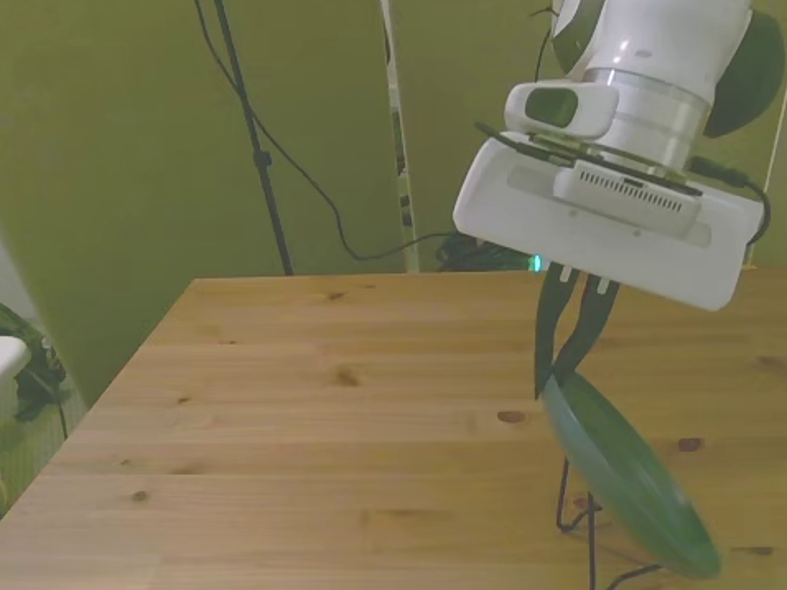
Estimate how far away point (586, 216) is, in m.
0.429
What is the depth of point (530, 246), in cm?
43.5
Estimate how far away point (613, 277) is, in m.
0.438
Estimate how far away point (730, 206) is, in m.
0.423
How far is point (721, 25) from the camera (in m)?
0.382
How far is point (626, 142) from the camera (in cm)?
39.3
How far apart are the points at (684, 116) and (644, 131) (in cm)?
2.7
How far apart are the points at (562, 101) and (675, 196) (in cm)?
9.8
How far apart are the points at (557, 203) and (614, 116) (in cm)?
6.7
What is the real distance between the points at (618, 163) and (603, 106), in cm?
3.7
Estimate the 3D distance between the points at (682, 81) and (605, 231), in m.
0.102
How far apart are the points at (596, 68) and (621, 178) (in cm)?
7.1
